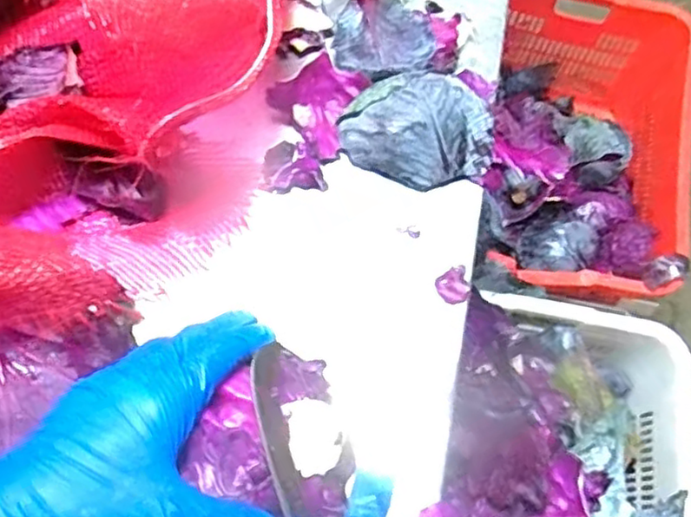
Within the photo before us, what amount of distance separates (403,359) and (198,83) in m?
0.227

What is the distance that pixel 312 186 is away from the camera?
51.7 centimetres

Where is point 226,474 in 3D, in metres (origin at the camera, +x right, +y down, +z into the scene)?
(-0.056, 0.102, 0.323)

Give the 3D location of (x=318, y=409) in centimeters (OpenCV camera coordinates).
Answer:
(-1.4, 7.7, 35.1)

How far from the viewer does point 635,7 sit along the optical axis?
1229mm

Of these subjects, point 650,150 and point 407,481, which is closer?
point 407,481

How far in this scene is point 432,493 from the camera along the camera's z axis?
0.440 metres

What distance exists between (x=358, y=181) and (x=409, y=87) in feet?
0.263

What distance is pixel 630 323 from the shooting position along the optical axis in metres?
1.008

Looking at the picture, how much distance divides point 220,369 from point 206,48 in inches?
7.64

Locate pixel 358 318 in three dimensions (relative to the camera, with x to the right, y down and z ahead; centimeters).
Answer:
(0.9, 4.3, 49.0)

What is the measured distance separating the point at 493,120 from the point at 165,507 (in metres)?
0.375

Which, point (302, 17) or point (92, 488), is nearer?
point (92, 488)

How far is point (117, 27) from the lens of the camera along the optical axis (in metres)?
0.356

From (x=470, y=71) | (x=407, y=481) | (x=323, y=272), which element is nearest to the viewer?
(x=407, y=481)

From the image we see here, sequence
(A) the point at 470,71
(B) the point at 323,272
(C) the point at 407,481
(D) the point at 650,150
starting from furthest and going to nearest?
(D) the point at 650,150 > (A) the point at 470,71 > (B) the point at 323,272 > (C) the point at 407,481

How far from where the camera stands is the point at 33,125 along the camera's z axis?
1.469ft

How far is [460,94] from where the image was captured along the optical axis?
510 mm

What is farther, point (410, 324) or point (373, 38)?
point (373, 38)

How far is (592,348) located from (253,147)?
75.9 centimetres

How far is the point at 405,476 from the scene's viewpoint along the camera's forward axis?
44.2 cm

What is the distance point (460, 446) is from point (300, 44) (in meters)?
0.462

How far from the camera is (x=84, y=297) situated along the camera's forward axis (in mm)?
433
